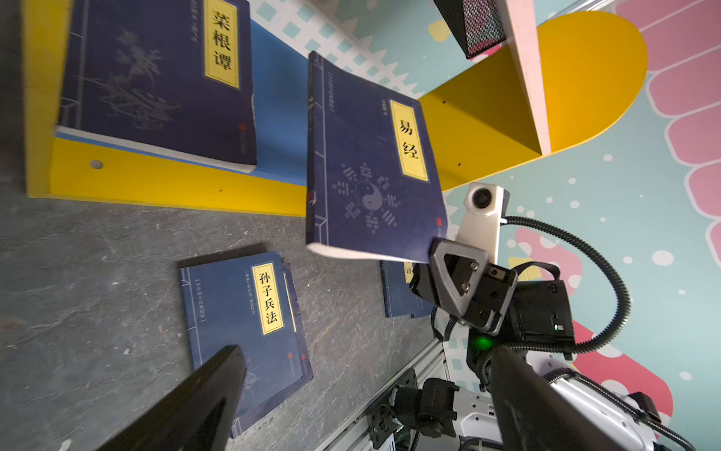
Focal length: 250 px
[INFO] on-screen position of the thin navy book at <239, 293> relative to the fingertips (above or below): above
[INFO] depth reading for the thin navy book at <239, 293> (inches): 13.7
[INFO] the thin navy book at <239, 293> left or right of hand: left
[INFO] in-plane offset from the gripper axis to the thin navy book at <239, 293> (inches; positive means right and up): [-6.8, -6.1]
